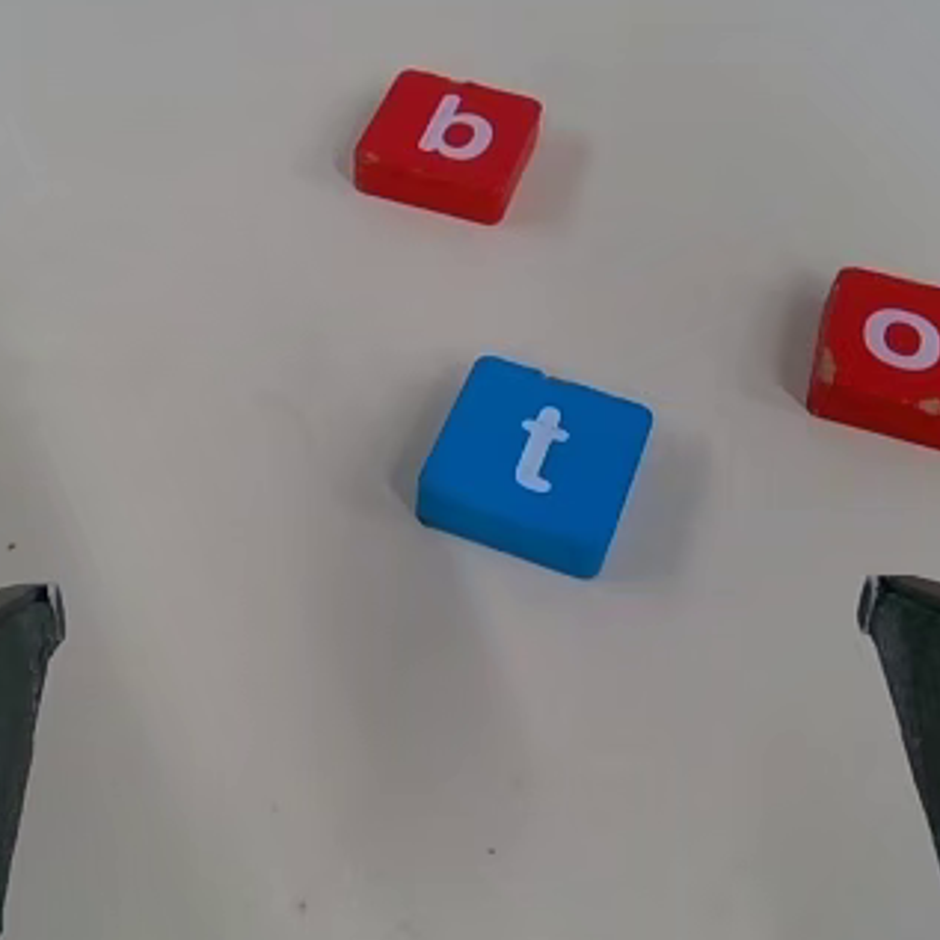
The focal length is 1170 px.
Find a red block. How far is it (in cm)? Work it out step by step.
Location: (443, 143)
Edges: (368, 125), (526, 165)
Span in the image = sqrt((526 - 368)^2 + (165 - 125)^2) = 163 px
True span: about 3.2 cm
Distance from the camera = focal length * true span / span in the image = 1170 * 3.2 / 163 = 23.0 cm
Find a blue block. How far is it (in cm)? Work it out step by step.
Location: (535, 455)
Edges: (441, 432), (626, 497)
Span in the image = sqrt((626 - 441)^2 + (497 - 432)^2) = 196 px
True span: about 3.0 cm
Distance from the camera = focal length * true span / span in the image = 1170 * 3.0 / 196 = 17.9 cm
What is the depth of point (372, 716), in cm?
17.5
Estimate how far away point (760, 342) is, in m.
0.22
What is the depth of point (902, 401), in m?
0.19
